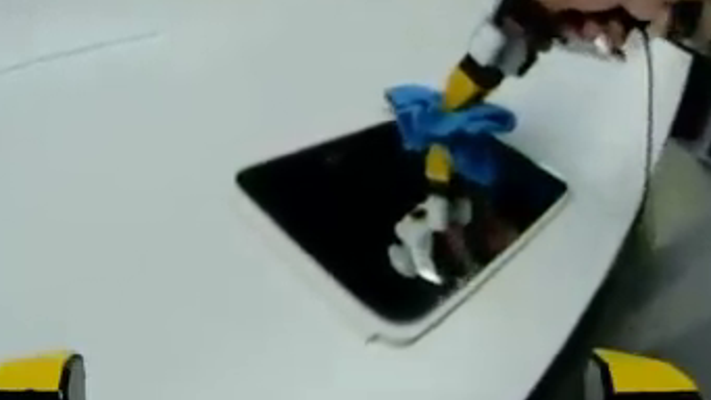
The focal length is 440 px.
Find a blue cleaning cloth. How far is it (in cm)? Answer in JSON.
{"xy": [463, 132], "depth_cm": 36.5}
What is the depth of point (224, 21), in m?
0.634
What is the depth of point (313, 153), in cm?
34.0
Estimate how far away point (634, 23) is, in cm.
28.6
